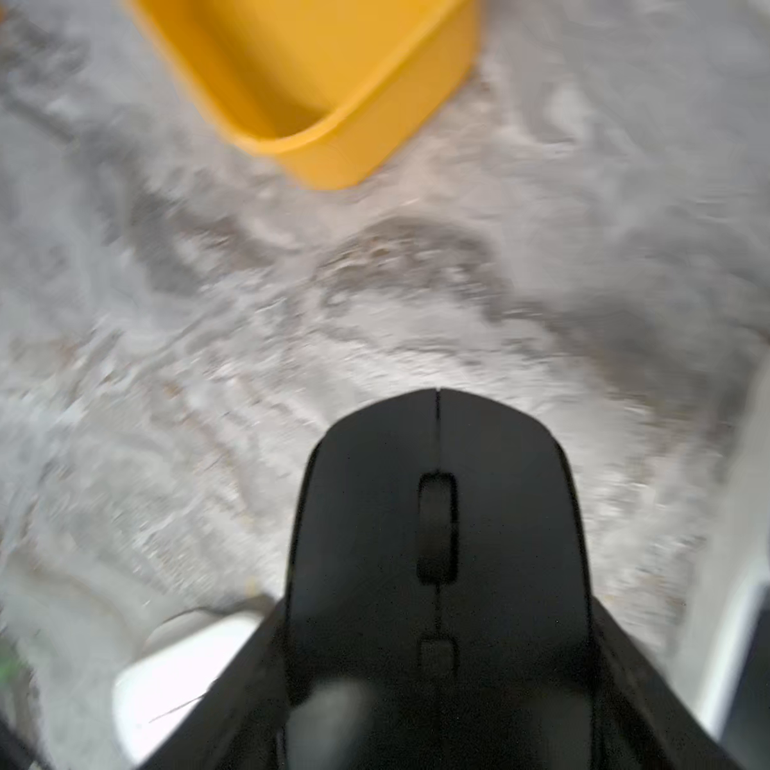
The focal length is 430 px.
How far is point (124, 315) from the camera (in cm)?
29.0
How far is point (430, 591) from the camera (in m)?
0.074
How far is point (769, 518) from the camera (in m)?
0.171
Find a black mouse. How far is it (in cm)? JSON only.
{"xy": [441, 650], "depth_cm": 6.9}
